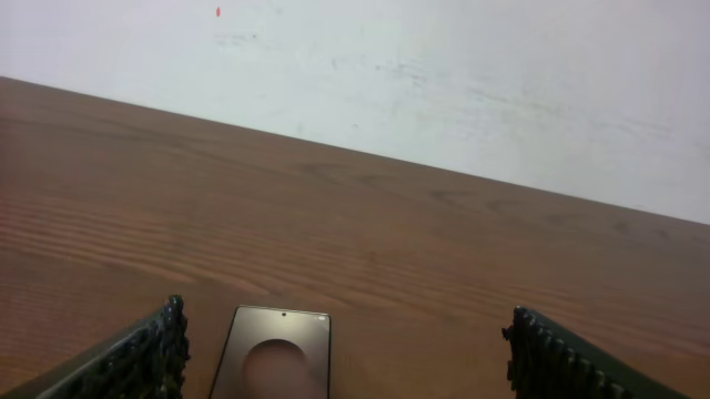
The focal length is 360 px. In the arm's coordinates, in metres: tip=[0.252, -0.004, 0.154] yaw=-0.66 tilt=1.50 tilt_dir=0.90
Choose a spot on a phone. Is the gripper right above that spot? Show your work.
Phone: at (274, 364)
Going straight down, the gripper lands: below the picture
Error right in the picture ≈ -0.022 m
Error up in the picture ≈ 0.100 m
Picture right, in the arm's axes = (cos(yaw), sin(yaw)) = (cos(-0.66), sin(-0.66)) = (0.790, -0.613)
Picture up, in the arm's axes = (-sin(yaw), cos(yaw)) = (0.613, 0.790)
Move = error right * picture right + error up * picture up = -0.022 * (0.790, -0.613) + 0.100 * (0.613, 0.790) = (0.044, 0.092) m
New position = tip + move = (0.252, -0.004) + (0.044, 0.092) = (0.296, 0.088) m
Length of the move = sqrt(0.044^2 + 0.092^2) = 0.102 m
Lined up (within 0.02 m)? 0.102 >= 0.02, so no
